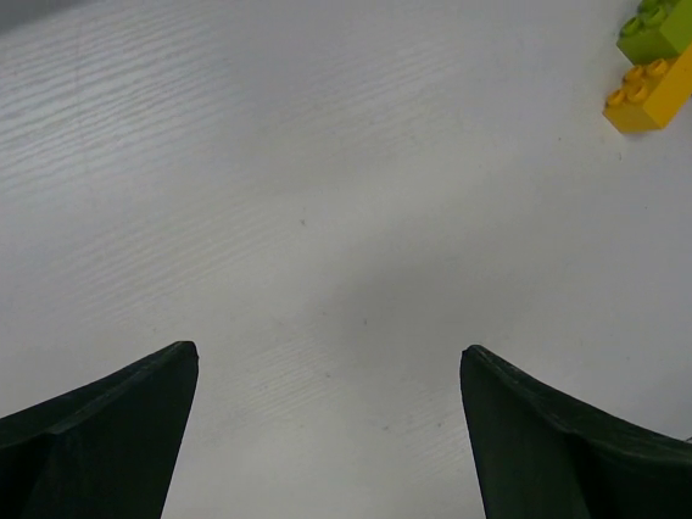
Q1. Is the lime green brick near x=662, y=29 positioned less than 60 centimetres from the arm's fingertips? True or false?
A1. true

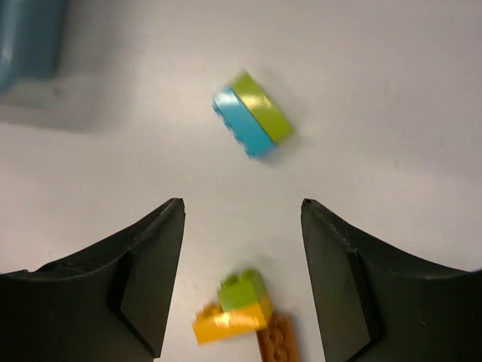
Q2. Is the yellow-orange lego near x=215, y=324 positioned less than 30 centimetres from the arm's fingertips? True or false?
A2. true

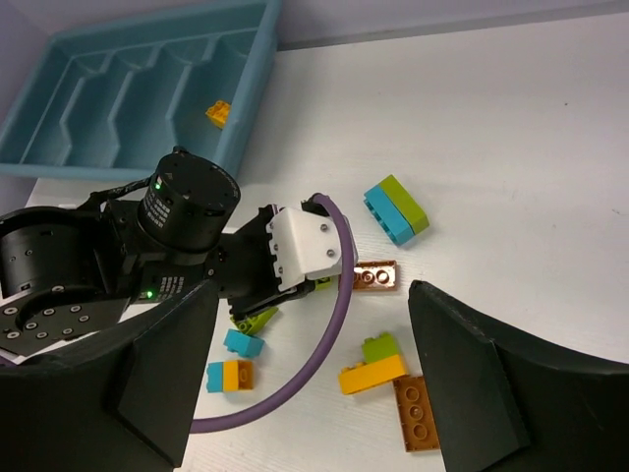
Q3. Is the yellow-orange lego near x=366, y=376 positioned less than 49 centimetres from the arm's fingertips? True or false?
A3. true

